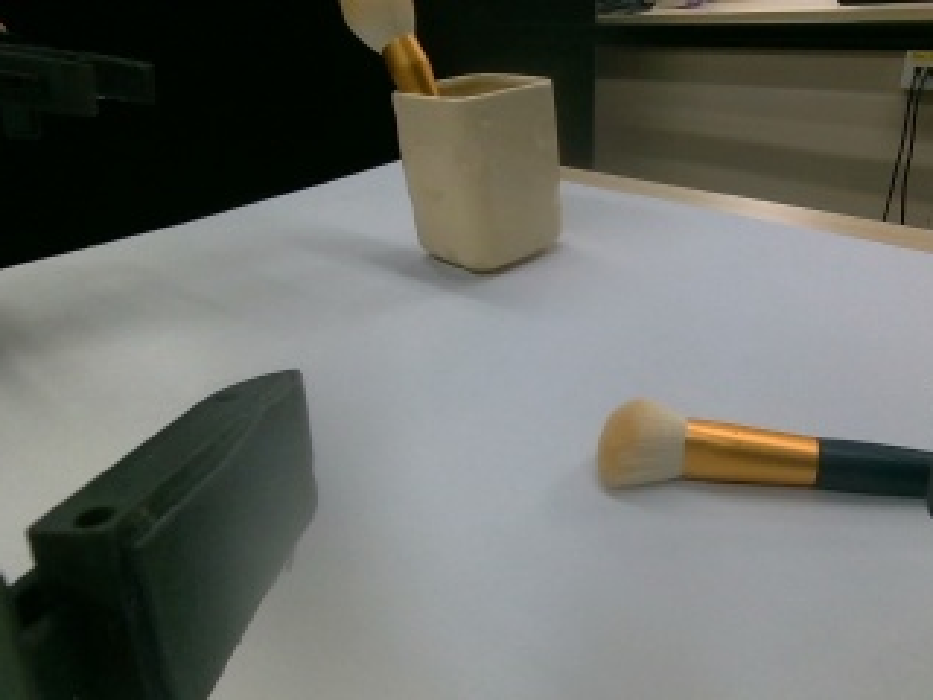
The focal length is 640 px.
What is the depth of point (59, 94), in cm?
29.3
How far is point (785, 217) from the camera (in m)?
0.515
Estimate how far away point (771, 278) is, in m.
0.372
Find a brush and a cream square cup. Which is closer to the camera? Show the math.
Brush: at (660, 444), depth ≈ 22.1 cm
Cream square cup: at (479, 132), depth ≈ 35.8 cm
Depths: 22.1 < 35.8
Answer: brush
